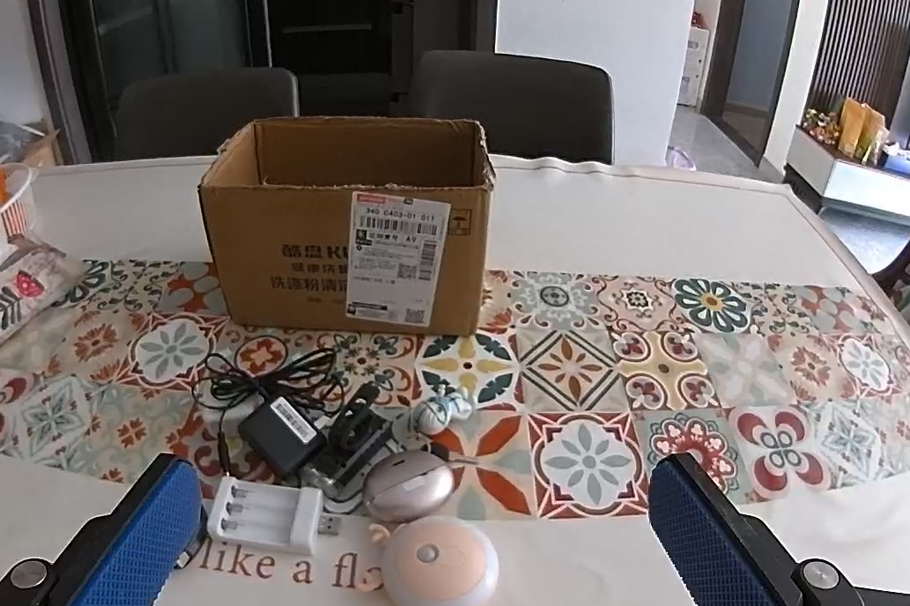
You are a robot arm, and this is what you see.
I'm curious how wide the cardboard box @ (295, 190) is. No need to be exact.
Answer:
Approximately 9 inches
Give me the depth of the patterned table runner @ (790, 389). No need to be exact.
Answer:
Approximately 17 inches
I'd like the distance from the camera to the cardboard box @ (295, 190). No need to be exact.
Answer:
Approximately 16 inches
